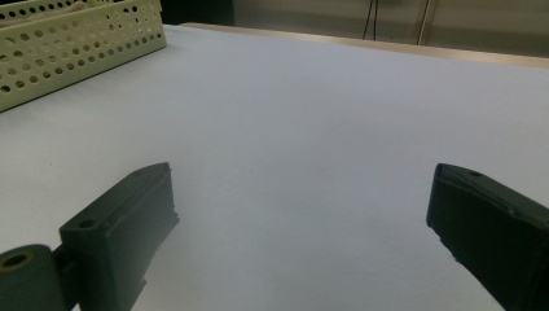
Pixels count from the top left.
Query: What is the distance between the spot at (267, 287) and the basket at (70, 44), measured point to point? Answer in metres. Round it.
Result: 0.40
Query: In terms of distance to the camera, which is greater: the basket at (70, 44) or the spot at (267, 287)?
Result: basket at (70, 44)
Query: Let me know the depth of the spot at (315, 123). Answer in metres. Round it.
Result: 0.27
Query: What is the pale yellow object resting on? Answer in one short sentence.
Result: It is resting on the white work surface.
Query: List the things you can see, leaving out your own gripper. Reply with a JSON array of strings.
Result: ["pale yellow basket with holes", "white work surface", "dark cables"]
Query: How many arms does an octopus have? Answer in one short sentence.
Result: An octopus has eight arms.
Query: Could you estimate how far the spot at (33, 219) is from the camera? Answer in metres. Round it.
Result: 0.20
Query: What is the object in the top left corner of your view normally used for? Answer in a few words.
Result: Holding or storing things
